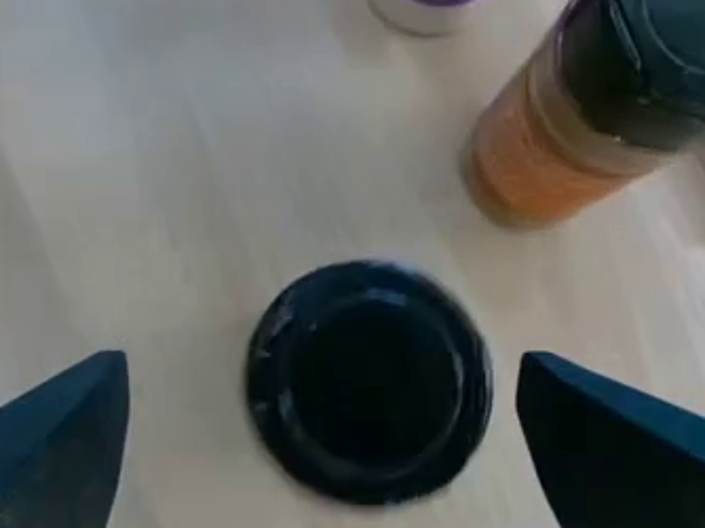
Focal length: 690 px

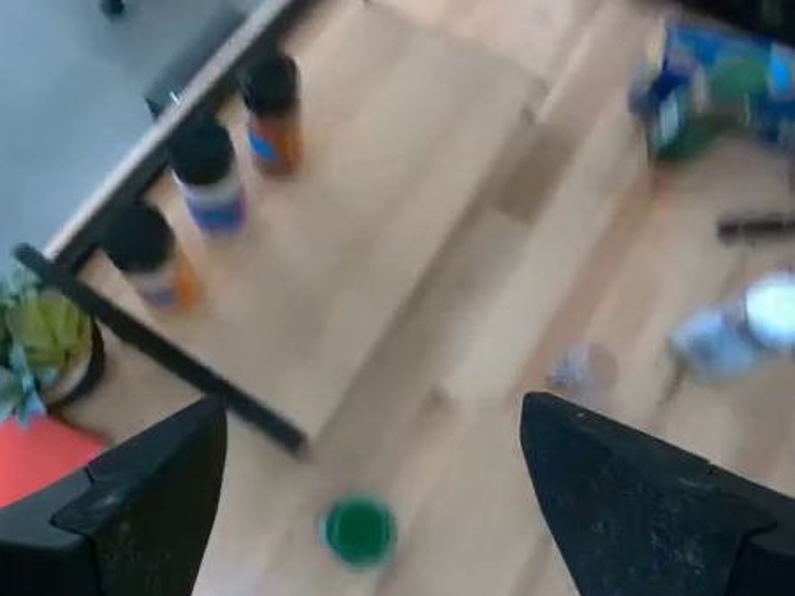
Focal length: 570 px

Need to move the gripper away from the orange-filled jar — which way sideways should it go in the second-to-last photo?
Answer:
left
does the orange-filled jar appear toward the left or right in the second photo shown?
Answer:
left
